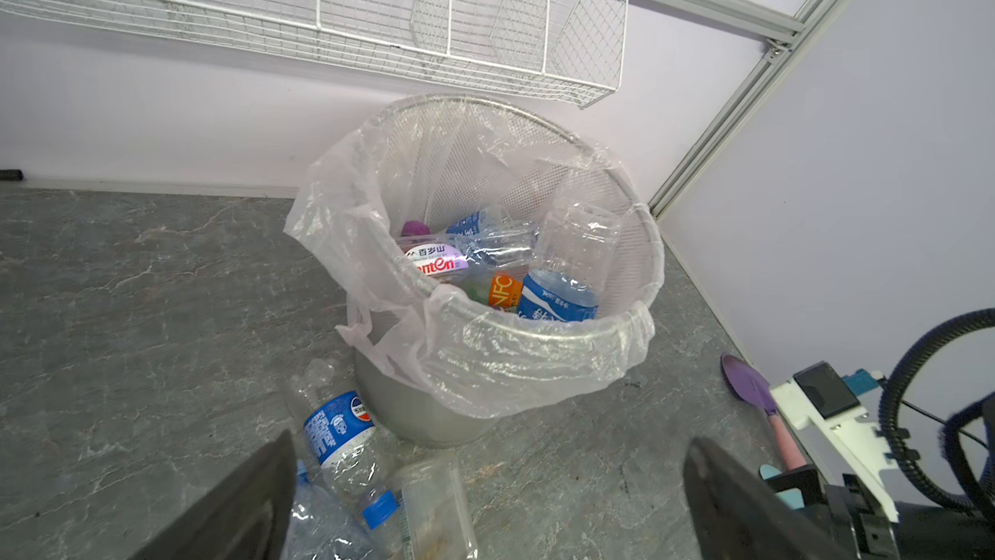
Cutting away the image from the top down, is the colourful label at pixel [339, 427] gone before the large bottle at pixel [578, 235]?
no
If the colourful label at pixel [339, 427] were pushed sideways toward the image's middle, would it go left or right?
right
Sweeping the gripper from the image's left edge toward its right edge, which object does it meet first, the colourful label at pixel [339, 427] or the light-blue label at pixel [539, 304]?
the colourful label
